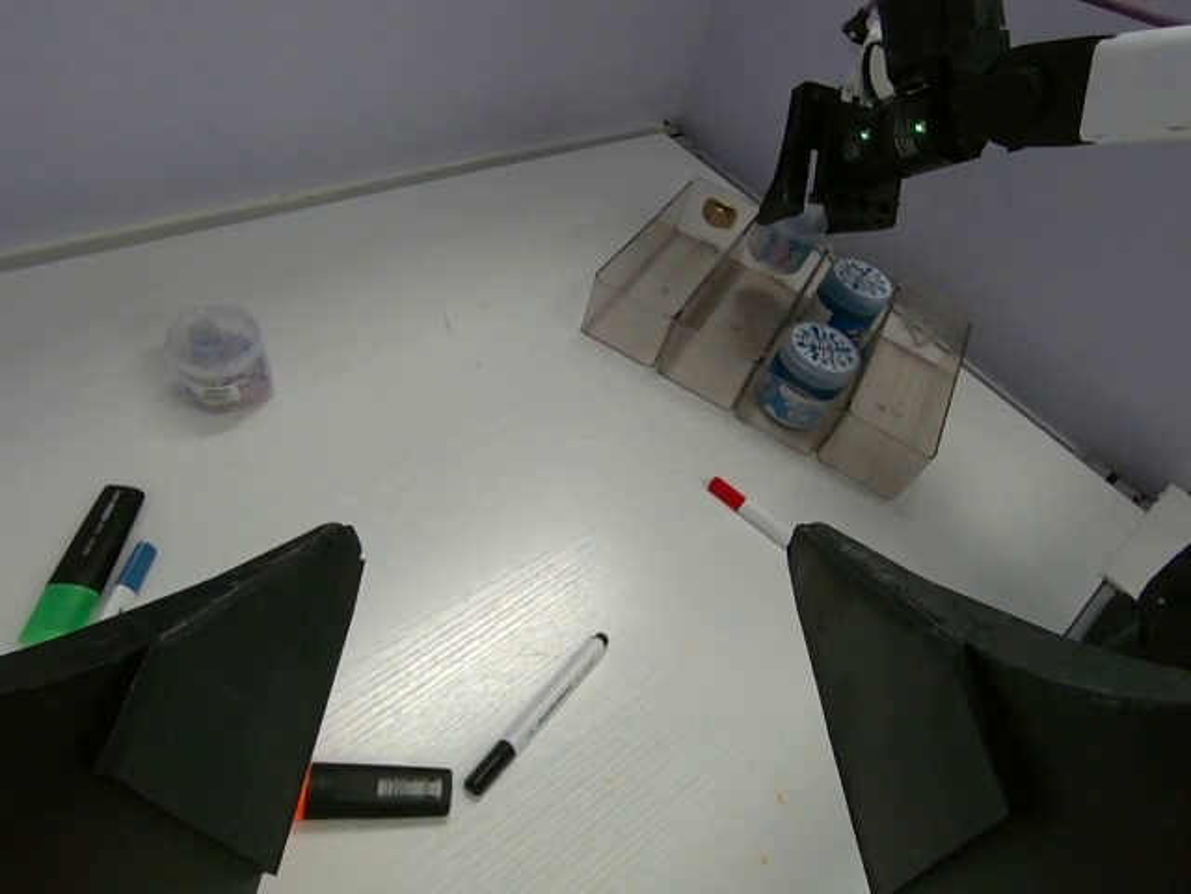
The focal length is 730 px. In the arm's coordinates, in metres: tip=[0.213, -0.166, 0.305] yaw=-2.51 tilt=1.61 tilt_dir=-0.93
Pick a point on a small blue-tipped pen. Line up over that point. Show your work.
Small blue-tipped pen: pixel (127, 574)
Spot straight below the gripper: (458, 864)
Gap right in the image ≈ -0.205 m
Gap up in the image ≈ 0.134 m
Image right, in the arm's axes = (cos(yaw), sin(yaw)) = (cos(-2.51), sin(-2.51)) = (-0.807, -0.590)
Image up, in the arm's axes = (-sin(yaw), cos(yaw)) = (0.590, -0.807)
Move = gap right × image right + gap up × image up = -0.205 × (-0.807, -0.590) + 0.134 × (0.590, -0.807) = (0.244, 0.013) m
Target = tip + move = (0.213, -0.166) + (0.244, 0.013) = (0.457, -0.153) m
Length of the move = √(0.244² + 0.013²) = 0.244 m
Lined up before moving (within 0.02 m)? 0.244 ≥ 0.02, so no
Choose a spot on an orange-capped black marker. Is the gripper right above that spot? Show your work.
Orange-capped black marker: pixel (373, 794)
Spot straight below the gripper: (458, 864)
Gap right in the image ≈ -0.048 m
Gap up in the image ≈ 0.026 m
Image right, in the arm's axes = (cos(yaw), sin(yaw)) = (cos(-2.51), sin(-2.51)) = (-0.807, -0.590)
Image up, in the arm's axes = (-sin(yaw), cos(yaw)) = (0.590, -0.807)
Move = gap right × image right + gap up × image up = -0.048 × (-0.807, -0.590) + 0.026 × (0.590, -0.807) = (0.054, 0.007) m
Target = tip + move = (0.213, -0.166) + (0.054, 0.007) = (0.267, -0.159) m
Length of the move = √(0.054² + 0.007²) = 0.054 m
Lined up (within 0.02 m)? 0.054 ≥ 0.02, so no
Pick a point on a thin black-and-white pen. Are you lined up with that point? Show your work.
Thin black-and-white pen: pixel (535, 712)
Spot straight below the gripper: (458, 864)
Gap right in the image ≈ 0.034 m
Gap up in the image ≈ 0.079 m
Image right, in the arm's axes = (cos(yaw), sin(yaw)) = (cos(-2.51), sin(-2.51)) = (-0.807, -0.590)
Image up, in the arm's axes = (-sin(yaw), cos(yaw)) = (0.590, -0.807)
Move = gap right × image right + gap up × image up = 0.034 × (-0.807, -0.590) + 0.079 × (0.590, -0.807) = (0.019, -0.084) m
Target = tip + move = (0.213, -0.166) + (0.019, -0.084) = (0.232, -0.250) m
Length of the move = √(0.019² + (-0.084)²) = 0.086 m
Lined up (within 0.02 m)? 0.086 ≥ 0.02, so no
